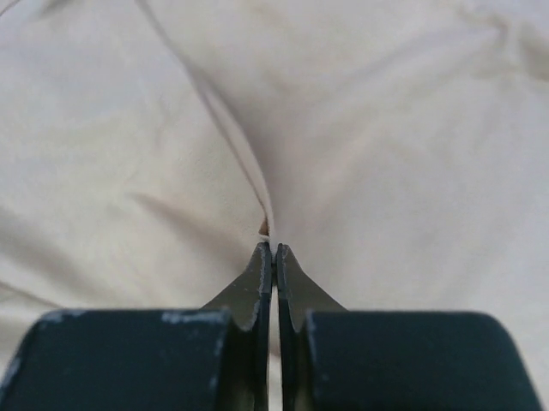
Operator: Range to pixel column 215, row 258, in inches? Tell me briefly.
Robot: The camera is separated from pixel column 215, row 258 by 7.0 in.
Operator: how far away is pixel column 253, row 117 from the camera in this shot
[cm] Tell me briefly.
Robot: The depth of pixel column 253, row 117 is 18.1 cm.
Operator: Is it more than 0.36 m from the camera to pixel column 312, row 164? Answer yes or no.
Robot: no
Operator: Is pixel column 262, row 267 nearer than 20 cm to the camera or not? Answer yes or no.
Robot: yes
